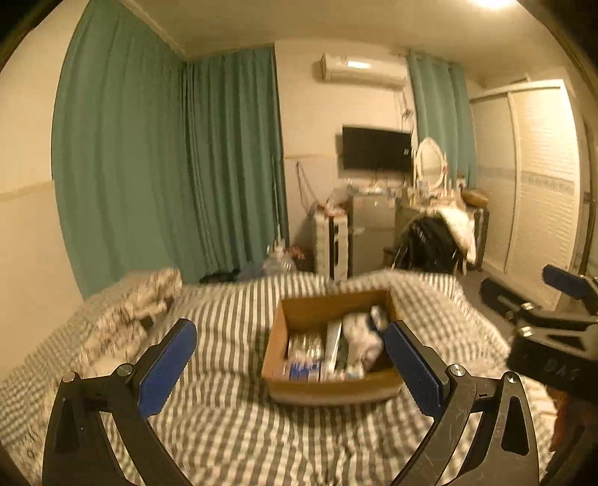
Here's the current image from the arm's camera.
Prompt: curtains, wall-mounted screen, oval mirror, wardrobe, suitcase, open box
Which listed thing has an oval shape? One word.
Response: Mirror

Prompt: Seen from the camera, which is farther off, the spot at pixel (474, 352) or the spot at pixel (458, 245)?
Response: the spot at pixel (458, 245)

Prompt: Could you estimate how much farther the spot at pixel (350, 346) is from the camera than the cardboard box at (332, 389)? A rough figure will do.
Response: 10 cm

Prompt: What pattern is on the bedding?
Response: The bedding has a dark and white checked pattern.

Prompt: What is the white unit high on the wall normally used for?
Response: Cooling the room

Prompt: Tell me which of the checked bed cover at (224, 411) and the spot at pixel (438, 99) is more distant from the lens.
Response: the spot at pixel (438, 99)

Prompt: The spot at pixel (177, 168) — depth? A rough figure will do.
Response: 170 cm

